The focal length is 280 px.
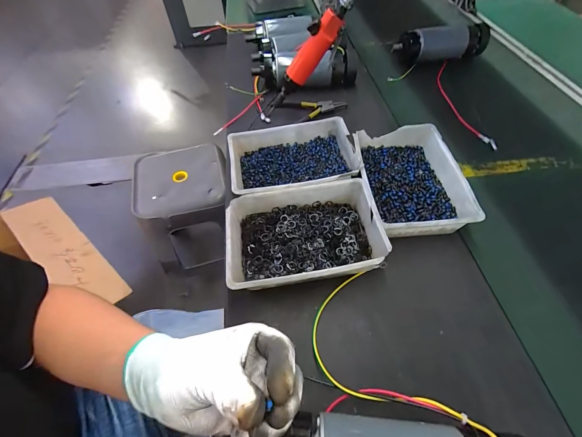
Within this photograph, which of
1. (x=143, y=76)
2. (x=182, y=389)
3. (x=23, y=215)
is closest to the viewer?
(x=182, y=389)

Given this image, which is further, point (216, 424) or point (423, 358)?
point (423, 358)

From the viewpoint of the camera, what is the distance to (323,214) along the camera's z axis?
41.8 centimetres

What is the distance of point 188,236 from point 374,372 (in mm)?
1222

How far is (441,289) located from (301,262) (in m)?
0.190

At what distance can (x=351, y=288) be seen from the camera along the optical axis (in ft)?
1.218

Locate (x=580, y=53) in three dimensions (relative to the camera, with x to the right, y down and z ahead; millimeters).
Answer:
(1081, -616, 1038)

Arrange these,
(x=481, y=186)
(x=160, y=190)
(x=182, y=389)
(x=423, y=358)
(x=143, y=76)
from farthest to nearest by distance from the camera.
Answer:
(x=143, y=76)
(x=160, y=190)
(x=481, y=186)
(x=423, y=358)
(x=182, y=389)

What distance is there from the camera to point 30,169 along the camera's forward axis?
1631mm

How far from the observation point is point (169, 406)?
0.205 metres

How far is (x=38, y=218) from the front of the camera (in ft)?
3.204

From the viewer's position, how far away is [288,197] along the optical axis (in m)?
0.418

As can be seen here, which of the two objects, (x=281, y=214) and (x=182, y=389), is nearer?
(x=182, y=389)

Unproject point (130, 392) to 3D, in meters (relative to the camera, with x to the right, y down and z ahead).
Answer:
(-0.134, 0.146, 0.233)

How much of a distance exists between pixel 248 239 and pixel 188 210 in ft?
1.623

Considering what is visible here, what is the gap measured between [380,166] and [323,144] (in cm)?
11.1

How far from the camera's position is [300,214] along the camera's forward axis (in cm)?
41.7

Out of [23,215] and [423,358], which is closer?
[423,358]

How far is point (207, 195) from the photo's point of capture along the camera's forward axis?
2.830 ft

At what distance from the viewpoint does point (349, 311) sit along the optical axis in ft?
1.173

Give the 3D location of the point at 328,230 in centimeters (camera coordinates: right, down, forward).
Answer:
(5.3, 1.6, 39.8)

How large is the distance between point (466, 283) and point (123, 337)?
41.3 centimetres

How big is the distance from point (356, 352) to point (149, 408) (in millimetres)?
220
